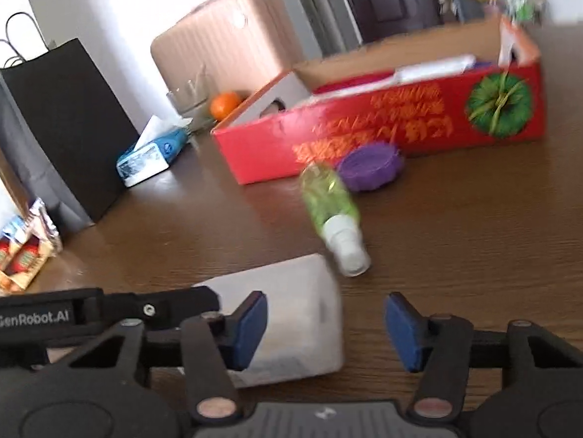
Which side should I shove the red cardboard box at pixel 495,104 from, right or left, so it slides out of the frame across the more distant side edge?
Right.
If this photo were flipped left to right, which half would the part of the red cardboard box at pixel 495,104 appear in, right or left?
Left.
